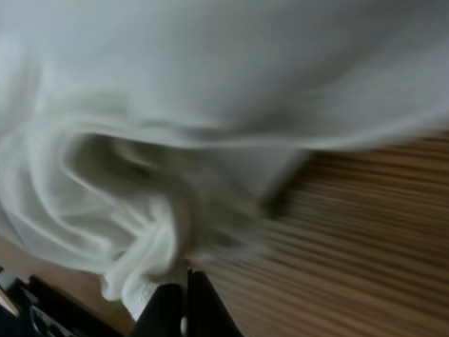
Input: How close are the fingertips to the white cloth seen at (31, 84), distance-wise?
Output: 4.0 in
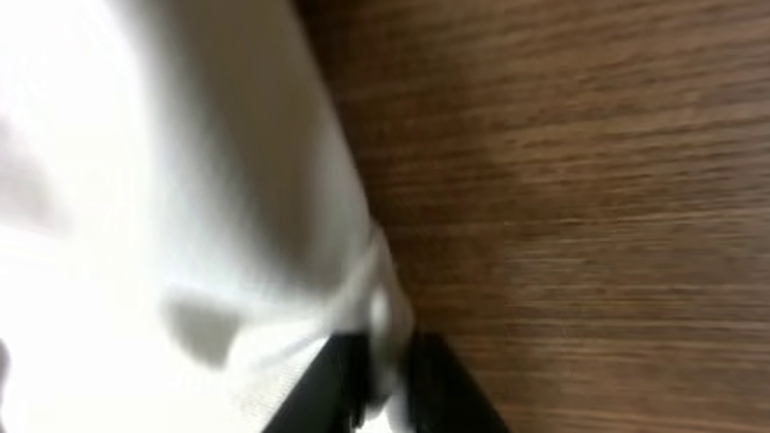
Input: How close are the fingertips to the white cloth seen at (97, 198), distance-wise?
Output: 2.3 in
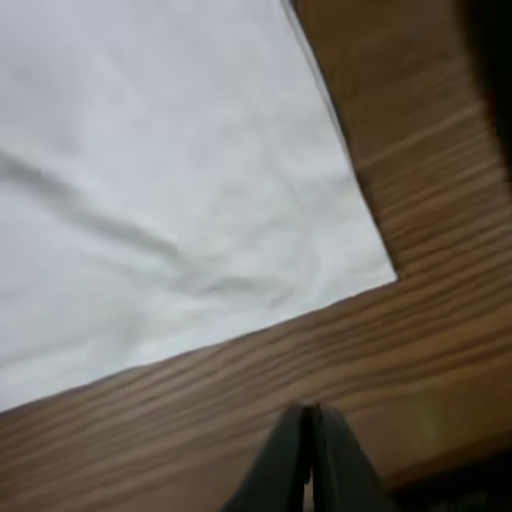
Input: How close are the fingertips to the white cloth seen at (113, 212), distance-wise?
Output: 5.9 in
